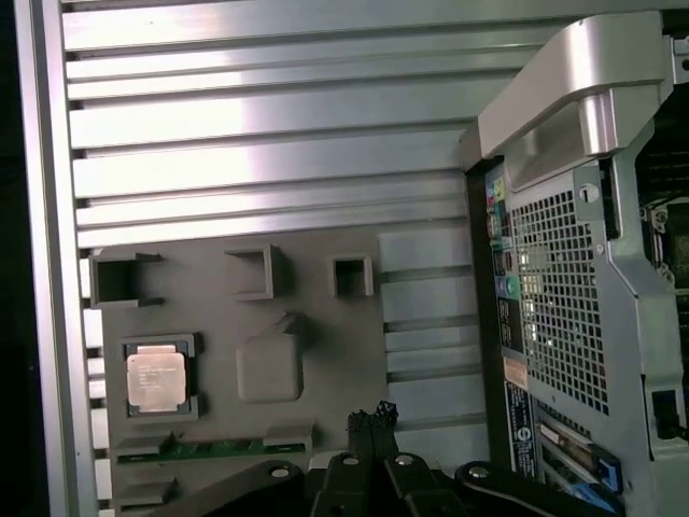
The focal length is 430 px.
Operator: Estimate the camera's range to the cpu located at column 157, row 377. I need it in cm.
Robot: 31.5 centimeters from the camera.
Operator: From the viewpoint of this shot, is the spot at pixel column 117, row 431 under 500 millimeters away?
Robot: yes
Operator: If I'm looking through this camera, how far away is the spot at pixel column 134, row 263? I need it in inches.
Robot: 13.1 inches from the camera.
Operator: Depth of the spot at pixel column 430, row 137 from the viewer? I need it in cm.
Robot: 34.4 centimeters from the camera.
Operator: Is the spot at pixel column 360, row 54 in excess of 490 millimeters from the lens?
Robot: no
